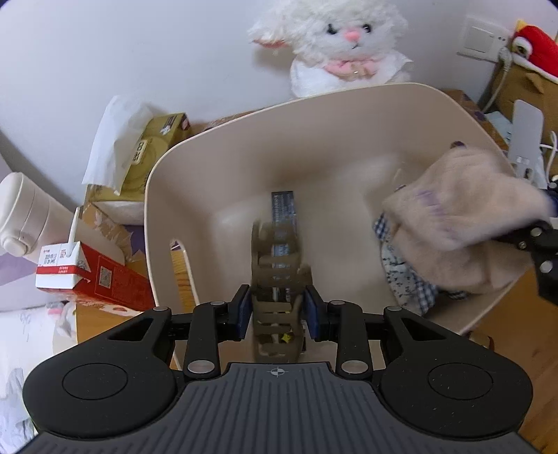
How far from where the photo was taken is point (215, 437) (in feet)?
0.126

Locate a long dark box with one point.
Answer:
(283,210)

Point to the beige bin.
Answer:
[195, 147]

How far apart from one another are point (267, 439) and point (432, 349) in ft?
0.176

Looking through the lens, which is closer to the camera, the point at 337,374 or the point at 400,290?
the point at 337,374

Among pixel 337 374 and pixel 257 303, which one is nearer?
pixel 337 374

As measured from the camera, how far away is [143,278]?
0.821ft

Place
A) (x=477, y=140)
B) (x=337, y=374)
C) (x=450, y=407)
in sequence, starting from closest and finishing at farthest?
(x=450, y=407)
(x=337, y=374)
(x=477, y=140)

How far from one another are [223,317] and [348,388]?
0.062 meters

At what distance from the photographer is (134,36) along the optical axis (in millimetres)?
213

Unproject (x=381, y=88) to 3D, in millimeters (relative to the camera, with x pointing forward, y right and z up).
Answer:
(202, 92, 136)

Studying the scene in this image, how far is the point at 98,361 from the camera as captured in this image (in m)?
0.053

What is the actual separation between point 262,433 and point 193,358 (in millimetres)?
33

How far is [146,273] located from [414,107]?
35.1 cm

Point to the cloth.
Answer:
(464, 224)

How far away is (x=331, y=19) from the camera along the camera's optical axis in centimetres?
19.1

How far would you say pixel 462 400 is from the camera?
0.134 feet

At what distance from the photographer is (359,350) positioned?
69 mm

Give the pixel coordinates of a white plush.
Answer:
[342, 42]

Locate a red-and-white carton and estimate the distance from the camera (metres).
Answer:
(84, 269), 0.156 metres

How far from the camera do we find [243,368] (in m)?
0.061

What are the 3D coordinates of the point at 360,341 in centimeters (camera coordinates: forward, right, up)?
(7.4, 2.4, -3.3)

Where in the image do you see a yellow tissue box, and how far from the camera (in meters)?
(153, 147), 0.273 meters
